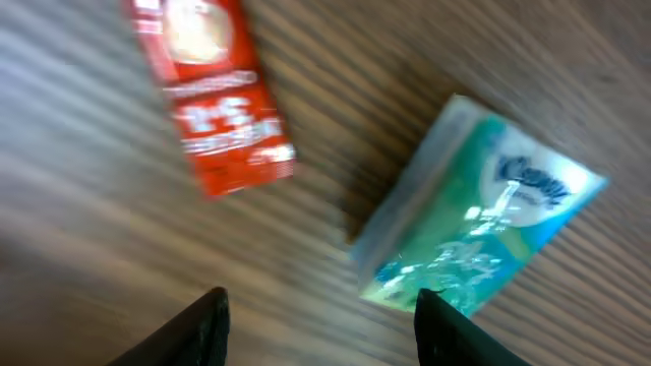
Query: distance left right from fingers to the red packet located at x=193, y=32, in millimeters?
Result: Probably 35 millimeters left.
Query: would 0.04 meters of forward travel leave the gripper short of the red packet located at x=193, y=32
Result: No
